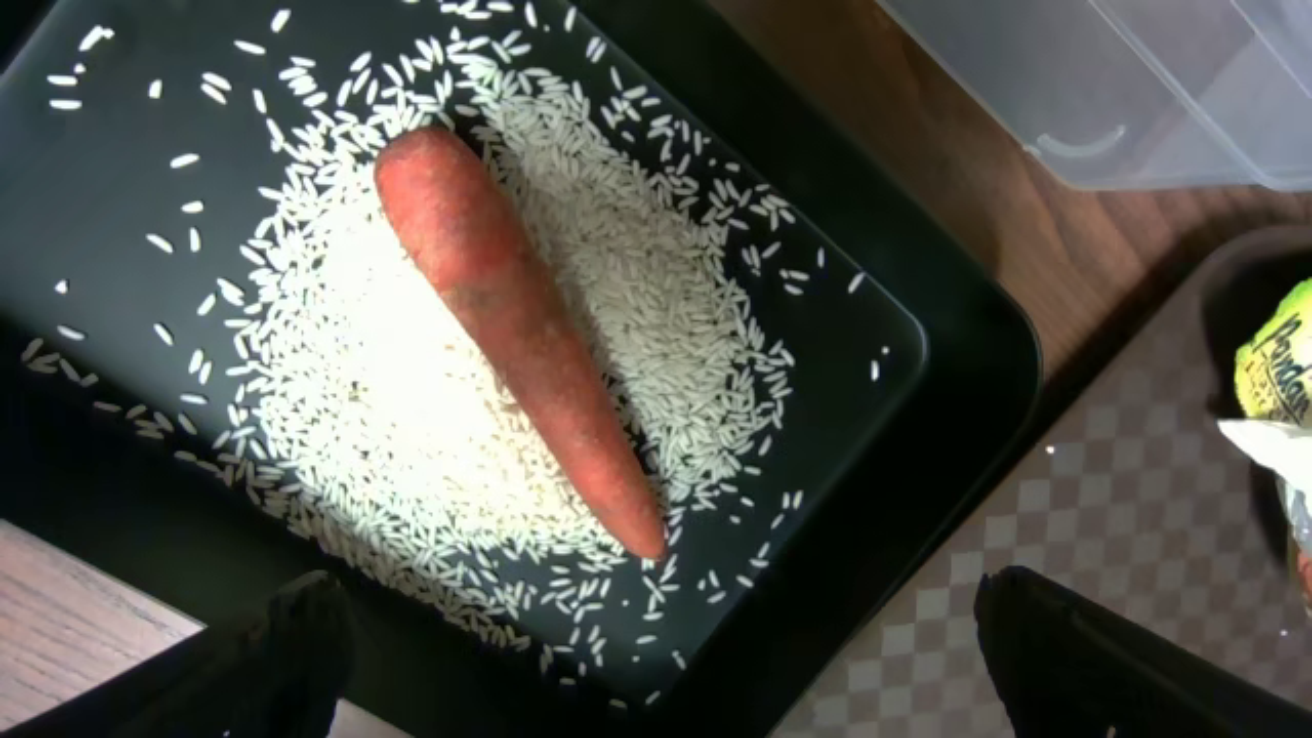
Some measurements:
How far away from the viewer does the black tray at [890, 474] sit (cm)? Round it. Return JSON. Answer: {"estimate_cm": 21}
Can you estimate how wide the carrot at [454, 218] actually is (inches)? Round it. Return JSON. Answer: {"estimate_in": 1}
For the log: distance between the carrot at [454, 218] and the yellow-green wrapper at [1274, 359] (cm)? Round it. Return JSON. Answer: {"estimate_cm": 27}
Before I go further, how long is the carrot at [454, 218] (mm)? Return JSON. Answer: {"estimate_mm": 122}
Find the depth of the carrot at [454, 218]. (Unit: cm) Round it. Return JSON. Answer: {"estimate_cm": 16}
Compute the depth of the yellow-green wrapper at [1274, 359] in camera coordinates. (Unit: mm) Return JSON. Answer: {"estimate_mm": 227}
